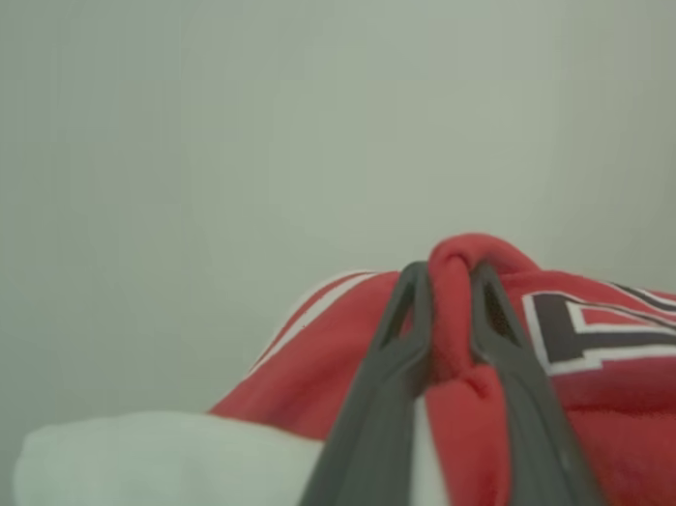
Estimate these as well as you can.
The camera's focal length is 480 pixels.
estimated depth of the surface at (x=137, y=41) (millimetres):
375
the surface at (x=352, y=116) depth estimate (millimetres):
444
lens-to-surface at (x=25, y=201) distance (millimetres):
371
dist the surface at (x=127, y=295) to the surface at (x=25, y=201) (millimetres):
98
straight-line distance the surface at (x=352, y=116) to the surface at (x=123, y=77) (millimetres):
184
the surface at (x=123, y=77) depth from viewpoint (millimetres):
377
